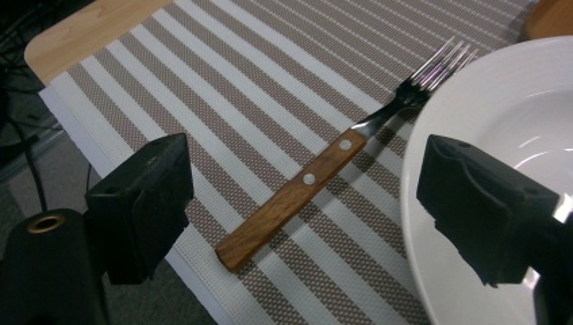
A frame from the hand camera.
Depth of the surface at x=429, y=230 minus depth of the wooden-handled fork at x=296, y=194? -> -1.3 inches
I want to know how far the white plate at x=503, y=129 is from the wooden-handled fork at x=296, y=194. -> 4.5 inches
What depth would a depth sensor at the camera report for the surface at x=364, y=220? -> 6.2 inches
